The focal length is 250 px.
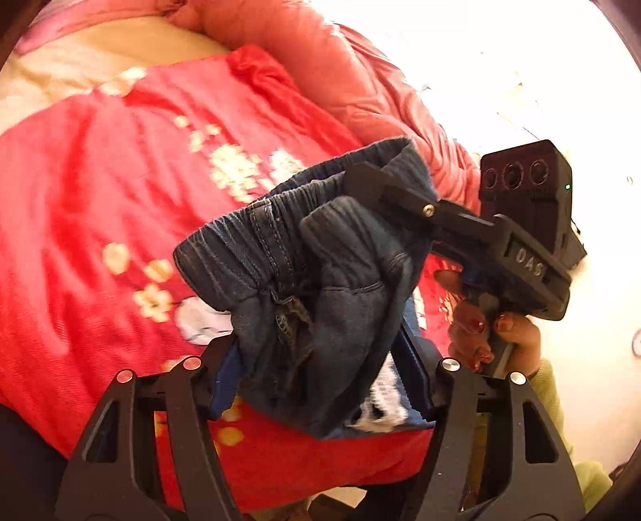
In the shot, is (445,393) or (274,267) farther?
(274,267)

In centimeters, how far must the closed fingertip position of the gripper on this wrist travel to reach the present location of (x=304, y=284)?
4.1

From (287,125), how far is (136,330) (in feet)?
1.42

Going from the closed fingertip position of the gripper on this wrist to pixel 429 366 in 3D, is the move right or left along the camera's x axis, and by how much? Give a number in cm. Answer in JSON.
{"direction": "right", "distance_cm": 3.8}

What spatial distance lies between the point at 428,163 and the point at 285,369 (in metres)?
0.68

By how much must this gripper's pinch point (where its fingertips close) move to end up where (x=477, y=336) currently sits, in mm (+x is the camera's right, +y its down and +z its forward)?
(105, 18, 3)

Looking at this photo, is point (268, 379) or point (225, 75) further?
point (225, 75)

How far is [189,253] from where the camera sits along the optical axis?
3.37 inches

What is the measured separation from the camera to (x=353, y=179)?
0.10m

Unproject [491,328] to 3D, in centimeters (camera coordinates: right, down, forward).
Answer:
(11.2, 4.7, 12.7)

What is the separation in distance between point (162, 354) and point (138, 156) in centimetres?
15.1

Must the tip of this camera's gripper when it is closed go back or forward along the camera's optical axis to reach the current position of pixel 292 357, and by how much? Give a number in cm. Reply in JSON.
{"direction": "back", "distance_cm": 3.3}

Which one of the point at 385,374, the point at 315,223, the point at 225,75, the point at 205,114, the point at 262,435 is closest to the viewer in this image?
the point at 315,223

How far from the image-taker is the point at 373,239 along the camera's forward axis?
8.7cm

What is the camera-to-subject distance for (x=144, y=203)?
0.454ft

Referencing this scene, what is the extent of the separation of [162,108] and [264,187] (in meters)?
0.16

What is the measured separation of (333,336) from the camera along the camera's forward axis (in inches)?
3.37

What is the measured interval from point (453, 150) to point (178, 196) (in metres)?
0.84

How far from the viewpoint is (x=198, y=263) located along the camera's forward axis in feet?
0.28

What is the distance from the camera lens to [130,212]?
12.6 centimetres

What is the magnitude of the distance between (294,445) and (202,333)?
0.10 metres

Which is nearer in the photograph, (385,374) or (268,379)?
(268,379)

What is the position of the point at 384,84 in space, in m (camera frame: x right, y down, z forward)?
(0.195, -0.520, 0.597)

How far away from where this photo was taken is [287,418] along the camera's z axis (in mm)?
108

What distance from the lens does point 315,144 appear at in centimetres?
47.1

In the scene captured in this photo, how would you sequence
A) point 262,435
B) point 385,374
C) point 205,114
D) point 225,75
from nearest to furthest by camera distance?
point 262,435, point 385,374, point 205,114, point 225,75

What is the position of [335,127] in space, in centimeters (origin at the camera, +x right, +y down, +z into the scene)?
(3.6, -29.8, 51.4)
